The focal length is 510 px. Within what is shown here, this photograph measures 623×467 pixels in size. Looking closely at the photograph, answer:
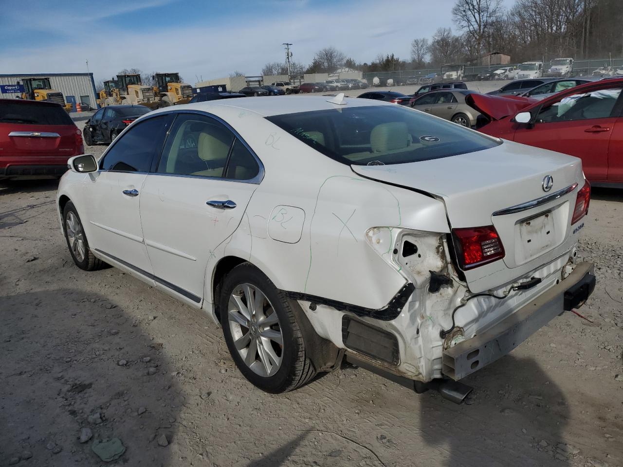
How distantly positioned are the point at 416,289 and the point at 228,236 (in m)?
1.21

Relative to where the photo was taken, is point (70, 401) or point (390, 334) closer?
point (390, 334)

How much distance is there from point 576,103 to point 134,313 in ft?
19.9

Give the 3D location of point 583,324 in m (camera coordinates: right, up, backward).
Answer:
(1.91, -0.64, -3.55)

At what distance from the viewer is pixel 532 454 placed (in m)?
2.38

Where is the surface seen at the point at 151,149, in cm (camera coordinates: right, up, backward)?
(-121, 63, -382)

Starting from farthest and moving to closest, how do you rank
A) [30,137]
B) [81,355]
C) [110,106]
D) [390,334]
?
1. [110,106]
2. [30,137]
3. [81,355]
4. [390,334]

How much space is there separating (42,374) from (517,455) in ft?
9.50

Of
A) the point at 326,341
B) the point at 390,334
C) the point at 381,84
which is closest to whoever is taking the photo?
the point at 390,334

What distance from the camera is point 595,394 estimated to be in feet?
9.19

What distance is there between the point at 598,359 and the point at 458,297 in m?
1.53

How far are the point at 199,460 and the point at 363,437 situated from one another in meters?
0.83

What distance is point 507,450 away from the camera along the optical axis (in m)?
2.43

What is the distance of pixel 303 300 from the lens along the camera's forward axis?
2502mm

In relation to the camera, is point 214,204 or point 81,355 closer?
point 214,204

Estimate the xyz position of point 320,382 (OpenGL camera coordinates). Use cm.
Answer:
(5, -92, -312)

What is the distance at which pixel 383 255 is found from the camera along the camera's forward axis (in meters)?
2.13

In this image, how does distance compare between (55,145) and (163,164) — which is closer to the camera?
(163,164)

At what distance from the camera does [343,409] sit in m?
2.84

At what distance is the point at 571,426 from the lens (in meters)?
2.57

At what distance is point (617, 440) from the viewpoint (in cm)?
244

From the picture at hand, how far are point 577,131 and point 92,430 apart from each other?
21.1 ft

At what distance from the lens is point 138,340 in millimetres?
3766
